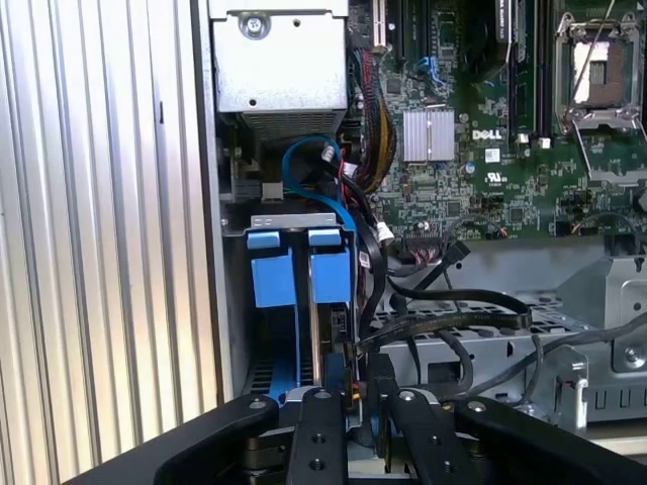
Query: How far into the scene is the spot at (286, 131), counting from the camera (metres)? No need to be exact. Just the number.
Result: 0.24
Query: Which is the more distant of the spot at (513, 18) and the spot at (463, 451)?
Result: spot at (513, 18)
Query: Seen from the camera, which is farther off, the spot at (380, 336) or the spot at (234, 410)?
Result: spot at (380, 336)
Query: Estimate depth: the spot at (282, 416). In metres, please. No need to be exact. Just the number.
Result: 0.11
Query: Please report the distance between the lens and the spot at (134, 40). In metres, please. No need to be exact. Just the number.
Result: 0.34
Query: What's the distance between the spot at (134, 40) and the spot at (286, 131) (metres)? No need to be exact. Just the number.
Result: 0.20
